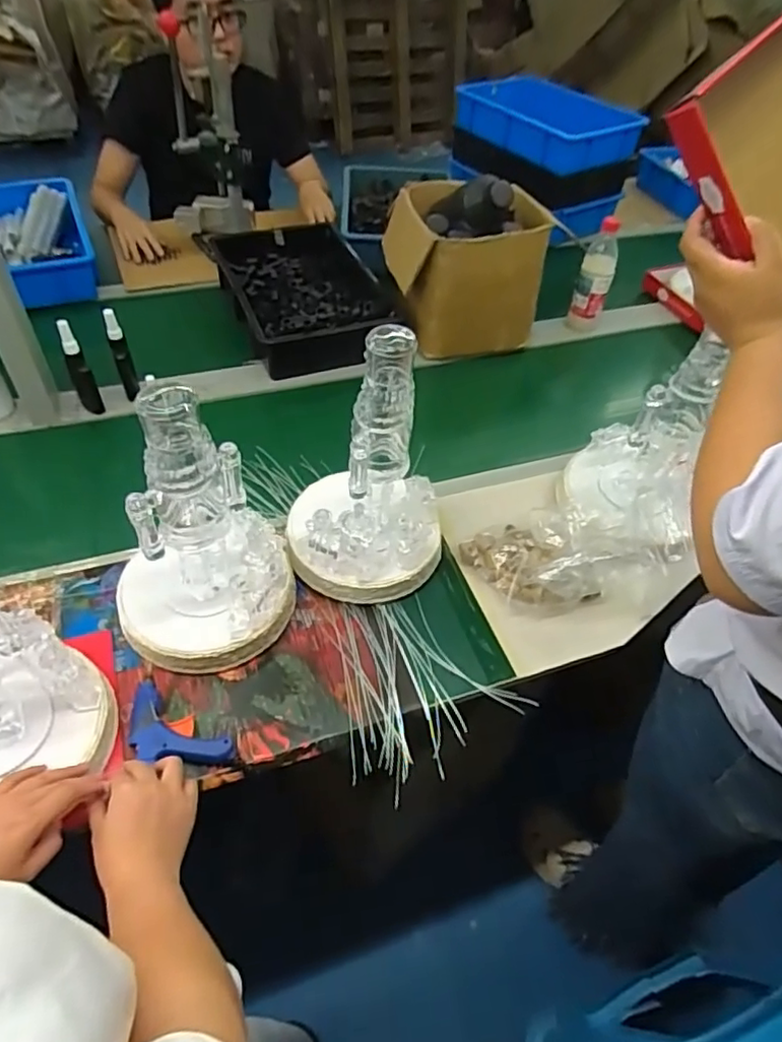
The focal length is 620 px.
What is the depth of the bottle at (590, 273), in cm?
124.0
